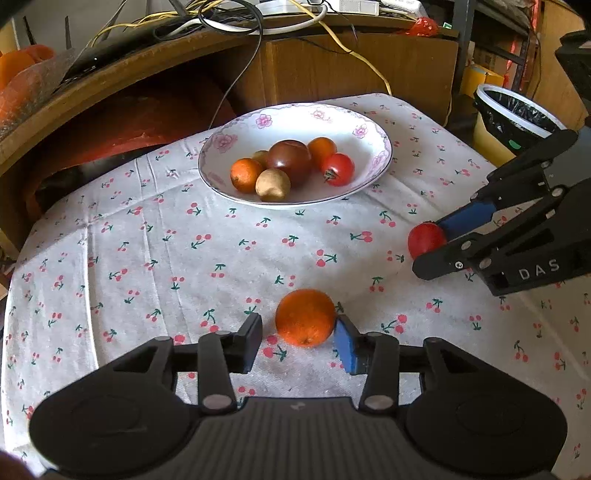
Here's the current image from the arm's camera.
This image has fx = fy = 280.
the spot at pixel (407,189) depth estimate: 9.6 inches
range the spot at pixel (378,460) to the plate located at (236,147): 11.8 inches
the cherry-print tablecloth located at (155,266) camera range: 8.0 inches
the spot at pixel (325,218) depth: 9.0 inches
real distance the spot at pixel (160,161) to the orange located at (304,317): 10.4 inches
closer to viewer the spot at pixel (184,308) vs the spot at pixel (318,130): the spot at pixel (184,308)
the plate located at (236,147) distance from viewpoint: 11.1 inches
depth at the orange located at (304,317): 5.5 inches
